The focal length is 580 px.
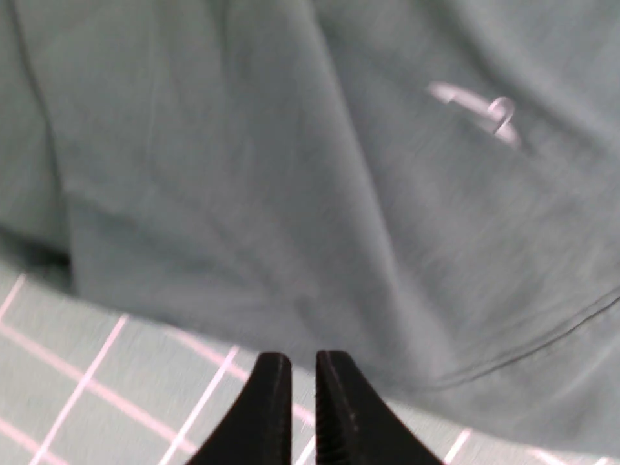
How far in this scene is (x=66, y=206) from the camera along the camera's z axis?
0.251 meters

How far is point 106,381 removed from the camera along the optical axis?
258 mm

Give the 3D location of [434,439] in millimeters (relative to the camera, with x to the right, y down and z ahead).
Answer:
(52, 86, 246)

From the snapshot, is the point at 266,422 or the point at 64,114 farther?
the point at 64,114

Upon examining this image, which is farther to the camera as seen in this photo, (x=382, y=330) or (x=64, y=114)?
(x=64, y=114)

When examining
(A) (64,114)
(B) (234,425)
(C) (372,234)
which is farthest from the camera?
(A) (64,114)

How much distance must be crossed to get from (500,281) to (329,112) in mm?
97

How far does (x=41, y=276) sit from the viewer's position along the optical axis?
253 millimetres

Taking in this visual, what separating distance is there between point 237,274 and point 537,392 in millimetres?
130

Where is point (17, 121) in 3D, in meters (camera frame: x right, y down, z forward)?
(-0.131, -0.050, 0.259)

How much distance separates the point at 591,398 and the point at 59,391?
0.226 m

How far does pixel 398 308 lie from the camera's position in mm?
230

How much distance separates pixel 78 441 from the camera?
0.257 meters

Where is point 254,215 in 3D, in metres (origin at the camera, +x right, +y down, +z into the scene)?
(-0.023, -0.007, 0.244)

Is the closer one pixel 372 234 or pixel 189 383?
pixel 372 234

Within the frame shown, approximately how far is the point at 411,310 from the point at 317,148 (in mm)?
75

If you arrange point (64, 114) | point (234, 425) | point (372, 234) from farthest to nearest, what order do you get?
point (64, 114) → point (372, 234) → point (234, 425)

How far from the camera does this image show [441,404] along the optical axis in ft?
0.776

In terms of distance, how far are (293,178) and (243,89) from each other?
0.045m

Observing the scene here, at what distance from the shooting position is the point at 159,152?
0.820 ft

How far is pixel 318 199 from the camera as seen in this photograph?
0.237m

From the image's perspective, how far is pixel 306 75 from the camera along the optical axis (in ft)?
0.806

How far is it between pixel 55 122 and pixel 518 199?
0.657 ft
